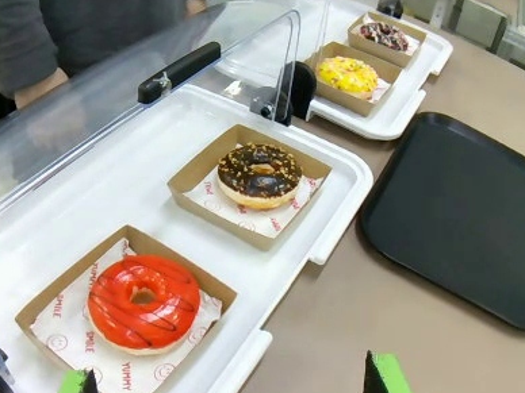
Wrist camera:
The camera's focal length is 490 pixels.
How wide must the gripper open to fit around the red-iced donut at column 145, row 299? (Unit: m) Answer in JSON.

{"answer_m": 0.090}

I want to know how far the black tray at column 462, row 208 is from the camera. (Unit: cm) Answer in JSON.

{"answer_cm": 56.8}

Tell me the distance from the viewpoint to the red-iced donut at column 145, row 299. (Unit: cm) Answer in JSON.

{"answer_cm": 41.2}

